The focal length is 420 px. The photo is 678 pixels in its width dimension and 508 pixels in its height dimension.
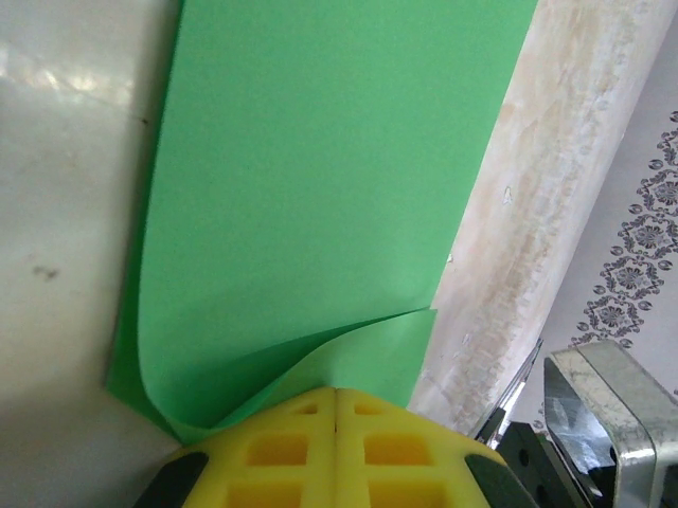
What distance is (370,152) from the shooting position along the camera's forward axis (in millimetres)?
76

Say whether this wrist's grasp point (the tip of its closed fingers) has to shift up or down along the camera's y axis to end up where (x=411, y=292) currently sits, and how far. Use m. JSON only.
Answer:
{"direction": "up", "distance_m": 0.024}

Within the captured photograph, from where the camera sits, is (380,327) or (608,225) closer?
(380,327)

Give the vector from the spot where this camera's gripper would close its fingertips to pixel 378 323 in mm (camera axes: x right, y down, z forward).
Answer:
(11, -18, 9)

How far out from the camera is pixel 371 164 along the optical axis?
0.254 ft

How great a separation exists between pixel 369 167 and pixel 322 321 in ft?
0.103

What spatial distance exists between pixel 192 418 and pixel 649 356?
676 millimetres

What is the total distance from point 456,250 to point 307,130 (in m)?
0.092

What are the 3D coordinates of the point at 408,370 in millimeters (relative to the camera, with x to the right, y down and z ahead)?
(24, 35, 130)

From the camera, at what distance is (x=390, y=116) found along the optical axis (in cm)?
7.6

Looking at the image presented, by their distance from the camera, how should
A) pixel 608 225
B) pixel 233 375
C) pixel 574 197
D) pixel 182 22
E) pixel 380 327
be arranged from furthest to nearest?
1. pixel 608 225
2. pixel 574 197
3. pixel 380 327
4. pixel 233 375
5. pixel 182 22

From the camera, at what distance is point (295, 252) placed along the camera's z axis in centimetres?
6.9

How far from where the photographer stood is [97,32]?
3.6 cm

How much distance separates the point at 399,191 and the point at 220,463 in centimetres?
6.2

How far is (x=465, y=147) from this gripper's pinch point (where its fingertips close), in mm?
74

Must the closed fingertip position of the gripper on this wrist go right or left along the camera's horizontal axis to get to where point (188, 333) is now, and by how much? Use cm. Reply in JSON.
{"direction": "left", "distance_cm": 2.1}

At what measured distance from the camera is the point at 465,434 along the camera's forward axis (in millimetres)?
325

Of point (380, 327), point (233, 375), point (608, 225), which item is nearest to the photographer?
point (233, 375)

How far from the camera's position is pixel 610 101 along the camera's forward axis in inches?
11.96

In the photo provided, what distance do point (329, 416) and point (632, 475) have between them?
0.298 ft

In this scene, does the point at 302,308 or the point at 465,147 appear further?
the point at 465,147

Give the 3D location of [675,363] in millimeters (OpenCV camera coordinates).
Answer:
(451, 139, 541)

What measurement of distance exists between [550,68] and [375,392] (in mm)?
130

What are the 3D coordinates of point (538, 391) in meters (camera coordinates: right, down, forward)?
(0.326, 0.210, 0.651)

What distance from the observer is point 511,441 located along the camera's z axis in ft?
0.602

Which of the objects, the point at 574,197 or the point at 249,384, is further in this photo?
the point at 574,197

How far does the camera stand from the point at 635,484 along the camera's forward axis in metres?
0.110
